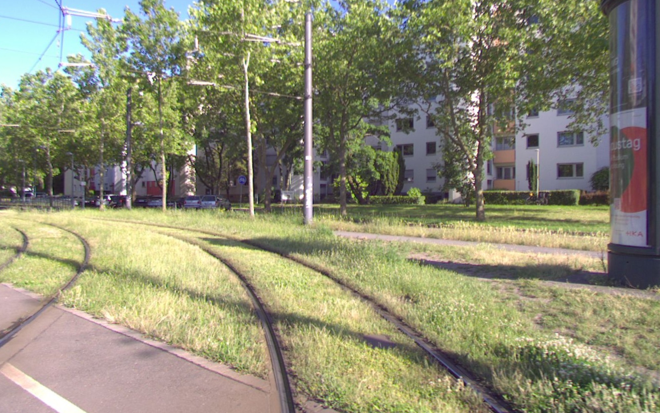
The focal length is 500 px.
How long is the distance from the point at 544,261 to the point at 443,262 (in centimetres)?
171

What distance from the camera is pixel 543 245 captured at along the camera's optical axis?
447 inches

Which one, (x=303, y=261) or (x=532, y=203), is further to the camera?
(x=532, y=203)

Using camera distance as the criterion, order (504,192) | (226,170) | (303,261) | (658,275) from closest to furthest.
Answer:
1. (658,275)
2. (303,261)
3. (504,192)
4. (226,170)

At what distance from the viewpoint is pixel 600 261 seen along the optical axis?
8.91 meters

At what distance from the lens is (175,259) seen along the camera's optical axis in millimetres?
9777

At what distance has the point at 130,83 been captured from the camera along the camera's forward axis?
36697 mm

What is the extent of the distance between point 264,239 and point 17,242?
6.30 meters

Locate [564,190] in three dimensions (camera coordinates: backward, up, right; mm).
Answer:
(-39571, 1231, 18414)

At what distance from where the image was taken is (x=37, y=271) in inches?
342

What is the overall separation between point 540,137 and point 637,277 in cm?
4180

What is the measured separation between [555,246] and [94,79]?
34.4 meters

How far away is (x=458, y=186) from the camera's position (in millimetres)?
46215

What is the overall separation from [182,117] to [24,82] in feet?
61.3

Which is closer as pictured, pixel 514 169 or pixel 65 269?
pixel 65 269

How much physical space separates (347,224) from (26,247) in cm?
1018

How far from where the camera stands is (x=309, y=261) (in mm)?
9702

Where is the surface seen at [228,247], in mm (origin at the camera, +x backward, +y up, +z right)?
(-11922, -953, -2384)

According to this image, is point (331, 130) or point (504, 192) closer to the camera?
point (331, 130)

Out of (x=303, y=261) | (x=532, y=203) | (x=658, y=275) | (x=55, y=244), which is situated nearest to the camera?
(x=658, y=275)

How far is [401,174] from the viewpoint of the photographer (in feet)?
169

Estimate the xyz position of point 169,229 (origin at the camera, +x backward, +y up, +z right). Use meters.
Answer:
(-17.47, -0.76, -5.57)

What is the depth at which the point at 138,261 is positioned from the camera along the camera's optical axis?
8700mm
